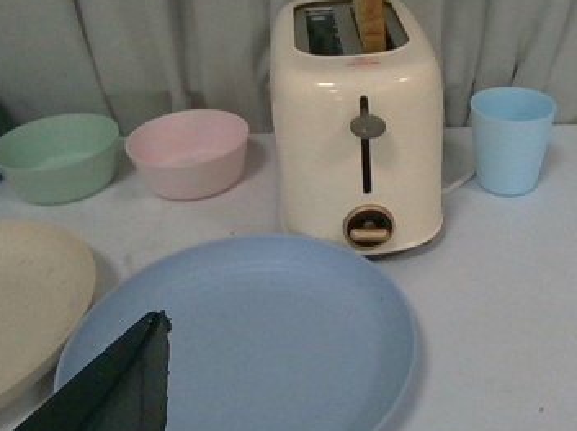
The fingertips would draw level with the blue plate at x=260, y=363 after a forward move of 23 centimeters.
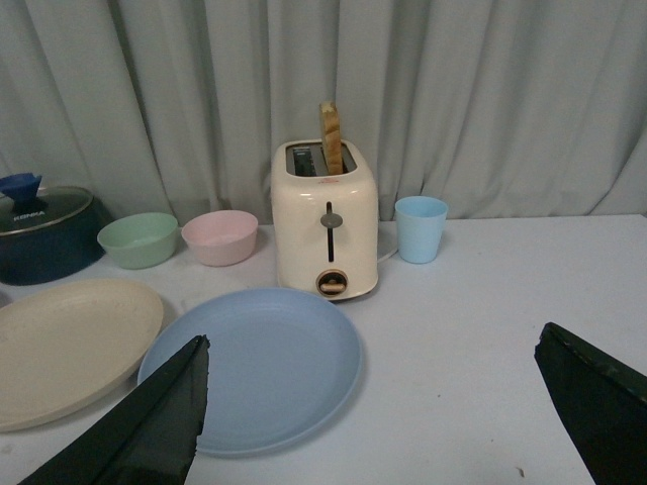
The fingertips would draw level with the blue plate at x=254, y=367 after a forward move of 23 centimeters.
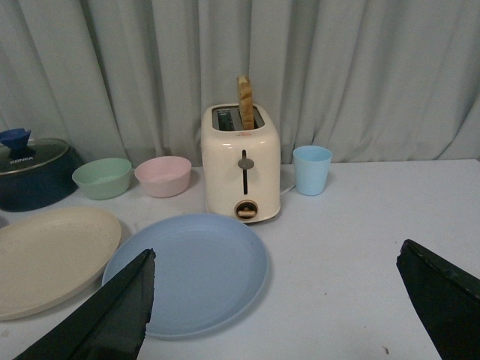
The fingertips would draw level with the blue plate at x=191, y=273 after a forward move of 23 centimeters.
